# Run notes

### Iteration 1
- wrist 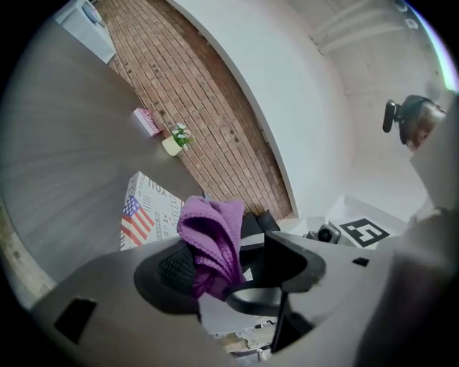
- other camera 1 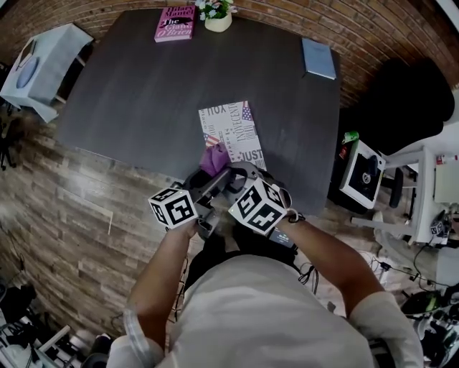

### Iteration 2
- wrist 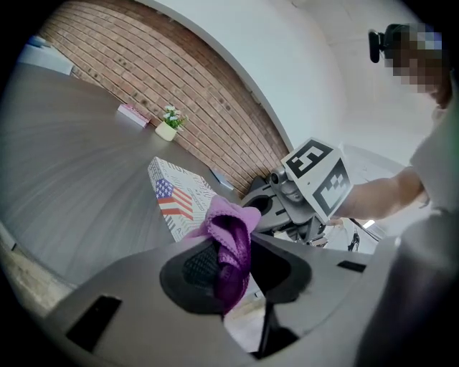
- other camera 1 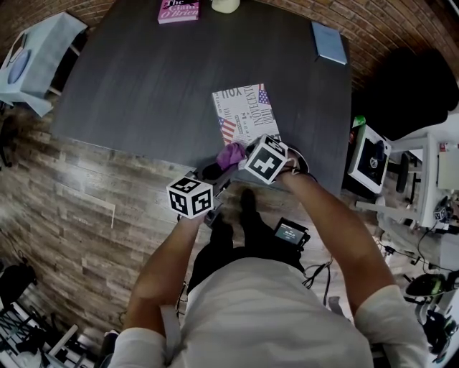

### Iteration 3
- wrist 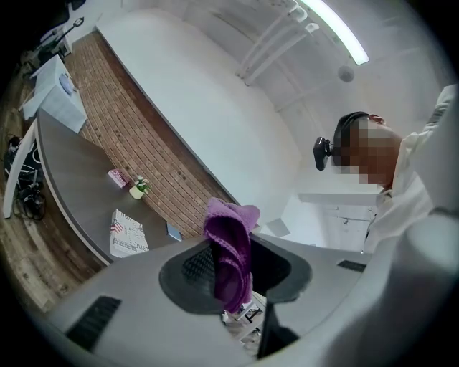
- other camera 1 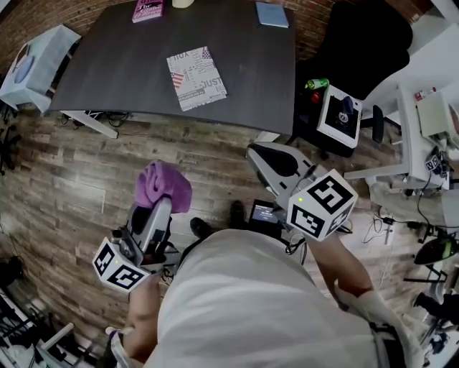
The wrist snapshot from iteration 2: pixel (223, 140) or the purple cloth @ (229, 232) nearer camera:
The purple cloth @ (229, 232)
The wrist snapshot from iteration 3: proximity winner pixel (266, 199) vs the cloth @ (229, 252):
The cloth @ (229, 252)
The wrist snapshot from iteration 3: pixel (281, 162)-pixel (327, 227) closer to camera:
Pixel (281, 162)
